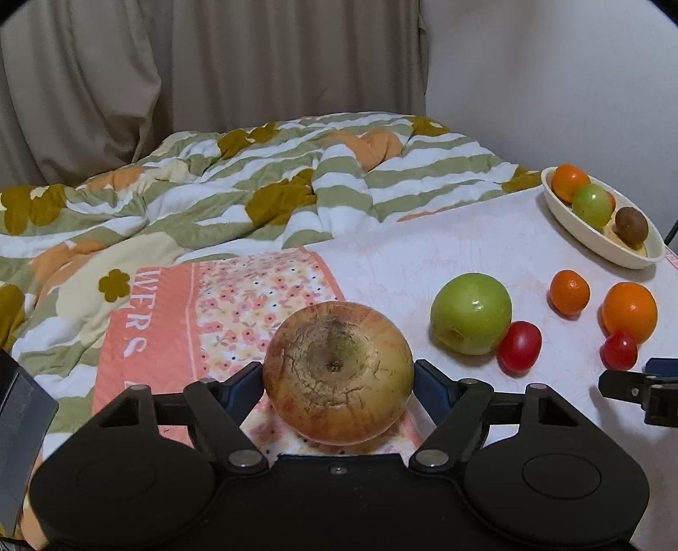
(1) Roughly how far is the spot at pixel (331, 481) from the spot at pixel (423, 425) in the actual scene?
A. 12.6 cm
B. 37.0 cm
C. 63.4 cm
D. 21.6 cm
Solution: A. 12.6 cm
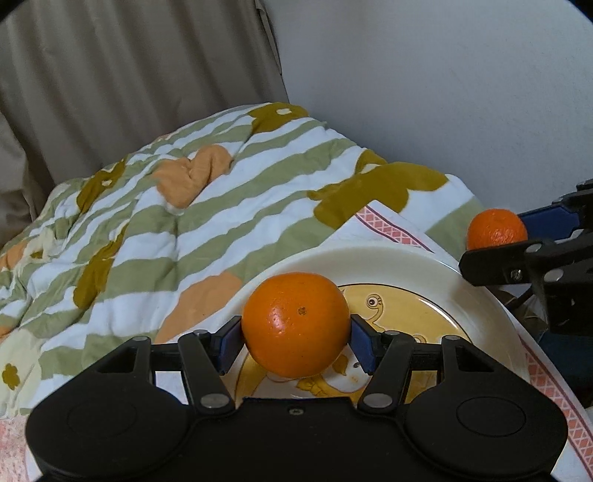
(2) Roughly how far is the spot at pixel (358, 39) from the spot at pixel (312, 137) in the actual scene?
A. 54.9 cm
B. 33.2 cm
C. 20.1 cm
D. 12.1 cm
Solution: B. 33.2 cm
